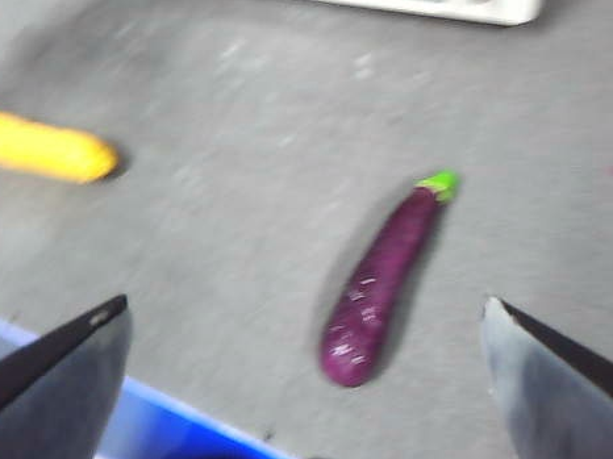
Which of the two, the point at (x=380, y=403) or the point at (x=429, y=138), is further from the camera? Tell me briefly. I think the point at (x=429, y=138).
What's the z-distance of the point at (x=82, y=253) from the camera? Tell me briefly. The point at (x=82, y=253) sits about 18.3 inches away.
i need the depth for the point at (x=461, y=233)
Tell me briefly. Depth: 16.0 inches.
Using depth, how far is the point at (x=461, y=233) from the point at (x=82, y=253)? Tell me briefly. Estimated: 11.3 inches.
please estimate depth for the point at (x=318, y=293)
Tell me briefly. It's about 16.1 inches away.
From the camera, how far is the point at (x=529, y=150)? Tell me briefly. Approximately 16.6 inches.
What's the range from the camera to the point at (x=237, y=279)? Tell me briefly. That's 16.8 inches.
